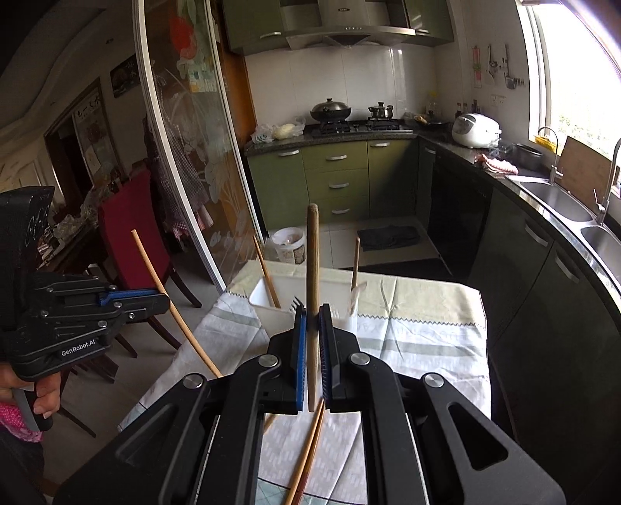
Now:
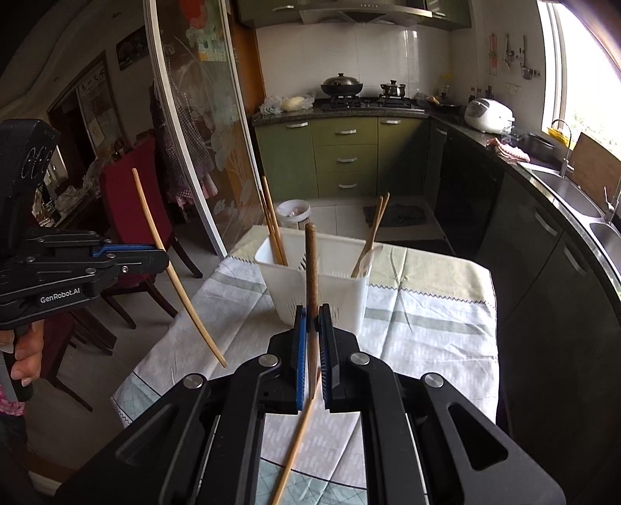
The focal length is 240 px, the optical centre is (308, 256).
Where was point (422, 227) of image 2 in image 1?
[417, 247]
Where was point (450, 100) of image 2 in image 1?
[438, 117]
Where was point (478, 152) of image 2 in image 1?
[466, 169]
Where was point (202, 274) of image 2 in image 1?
[201, 304]
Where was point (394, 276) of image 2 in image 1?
[385, 306]
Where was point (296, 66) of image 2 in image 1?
[286, 93]
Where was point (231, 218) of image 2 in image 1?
[227, 249]
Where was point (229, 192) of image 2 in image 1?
[224, 223]
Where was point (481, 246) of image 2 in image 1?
[475, 261]
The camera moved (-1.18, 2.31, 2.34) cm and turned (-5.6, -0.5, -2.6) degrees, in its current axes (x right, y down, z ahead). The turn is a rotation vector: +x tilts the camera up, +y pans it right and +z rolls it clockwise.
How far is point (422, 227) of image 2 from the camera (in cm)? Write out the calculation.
In image 1: (417, 247)
Lens distortion: too large to triangulate
Depth ~ 161.9 cm
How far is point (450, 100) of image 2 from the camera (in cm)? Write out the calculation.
In image 1: (438, 117)
Lens distortion: too large to triangulate
Depth ~ 135.5 cm
